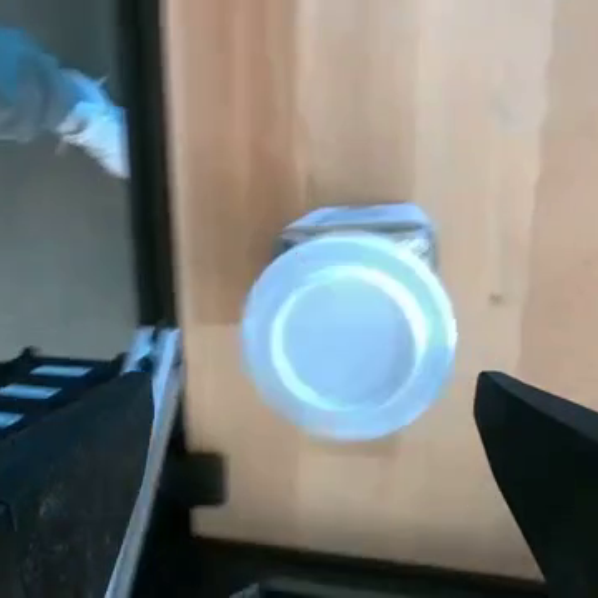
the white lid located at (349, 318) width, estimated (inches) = 1.7
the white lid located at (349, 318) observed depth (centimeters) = 11.0
